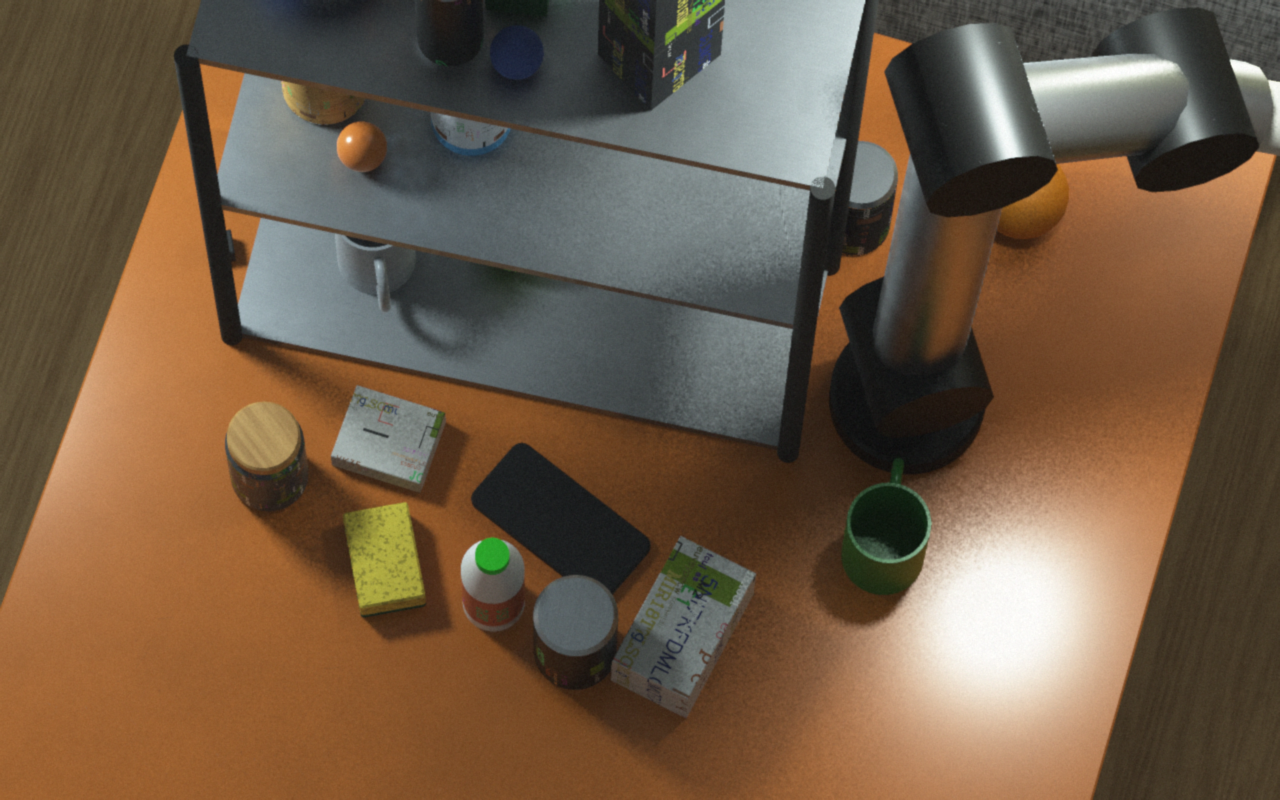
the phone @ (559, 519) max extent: 0.16 m
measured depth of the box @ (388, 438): 4.64 m
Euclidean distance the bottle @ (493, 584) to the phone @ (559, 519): 0.15 m
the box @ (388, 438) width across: 0.09 m
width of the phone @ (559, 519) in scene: 0.07 m
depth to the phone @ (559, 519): 4.63 m
